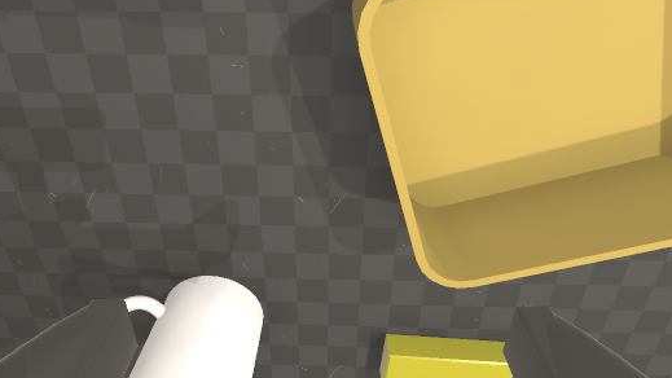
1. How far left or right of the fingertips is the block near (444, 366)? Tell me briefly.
For the block near (444, 366): 4.0 inches right.
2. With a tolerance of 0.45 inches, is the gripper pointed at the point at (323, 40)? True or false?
false
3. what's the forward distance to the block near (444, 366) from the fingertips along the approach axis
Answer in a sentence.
I'd say 6.3 inches.
